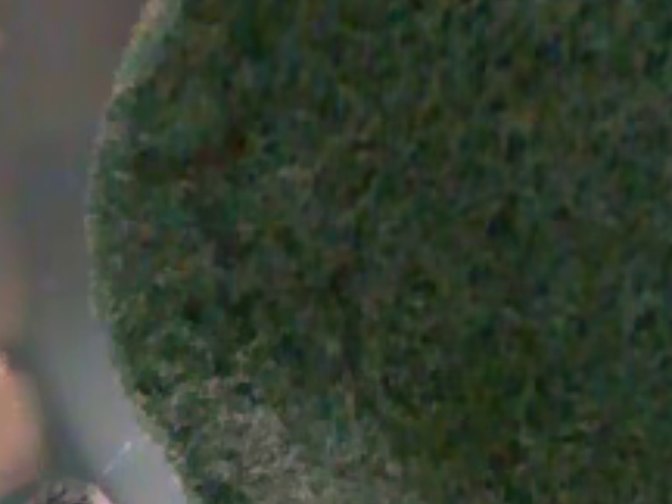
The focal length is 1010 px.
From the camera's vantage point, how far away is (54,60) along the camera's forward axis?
0.268ft

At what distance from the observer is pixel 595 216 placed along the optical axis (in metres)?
0.081

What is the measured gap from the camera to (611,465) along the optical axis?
86 mm

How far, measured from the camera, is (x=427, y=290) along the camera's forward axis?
8.6 cm

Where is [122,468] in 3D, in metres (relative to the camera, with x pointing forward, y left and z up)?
(0.098, 0.018, -0.019)

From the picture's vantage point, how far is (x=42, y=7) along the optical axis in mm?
80

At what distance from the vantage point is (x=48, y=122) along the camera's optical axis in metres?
0.084

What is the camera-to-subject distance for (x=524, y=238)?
82 mm

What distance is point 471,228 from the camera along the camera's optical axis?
83mm

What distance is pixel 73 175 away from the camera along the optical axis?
87 mm
